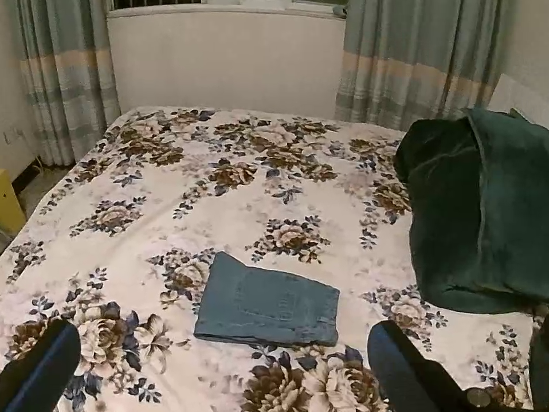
<question>What's the overall length of the blue denim pants? Measure in m. Use a full sentence.</question>
<answer>The estimated length of the blue denim pants is 0.331 metres.</answer>
<question>Of the floral bed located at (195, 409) and the dark green blanket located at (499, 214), which lies nearer to the camera? Use a full sentence.</question>
<answer>Comparing the floral bed with the dark green blanket, the nearer to the camera is the floral bed.</answer>
